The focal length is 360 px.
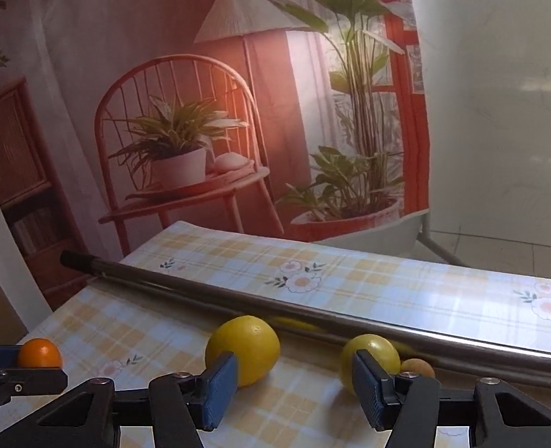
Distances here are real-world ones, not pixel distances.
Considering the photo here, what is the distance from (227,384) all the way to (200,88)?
84.9cm

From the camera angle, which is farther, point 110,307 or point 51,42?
point 51,42

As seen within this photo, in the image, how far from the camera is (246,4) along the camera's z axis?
2.596 feet

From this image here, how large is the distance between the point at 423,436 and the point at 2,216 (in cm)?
110.5

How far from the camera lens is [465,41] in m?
0.989

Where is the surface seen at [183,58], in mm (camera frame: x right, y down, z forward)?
(-222, -404, 813)

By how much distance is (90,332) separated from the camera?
40.0cm

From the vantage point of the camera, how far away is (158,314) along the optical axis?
407 mm

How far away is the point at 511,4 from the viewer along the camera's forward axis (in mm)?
844

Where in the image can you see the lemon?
[243,349]

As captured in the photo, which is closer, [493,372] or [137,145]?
[493,372]

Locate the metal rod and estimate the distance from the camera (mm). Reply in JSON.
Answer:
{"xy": [411, 334], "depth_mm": 266}

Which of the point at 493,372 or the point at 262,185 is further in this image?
the point at 262,185

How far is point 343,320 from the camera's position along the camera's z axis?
300 mm

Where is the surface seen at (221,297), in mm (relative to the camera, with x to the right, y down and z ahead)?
(-56, 75, 373)

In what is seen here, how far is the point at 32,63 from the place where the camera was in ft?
2.324

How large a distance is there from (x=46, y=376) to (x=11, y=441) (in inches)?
6.98

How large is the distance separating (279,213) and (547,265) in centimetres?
95.1

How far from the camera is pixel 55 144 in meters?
0.806
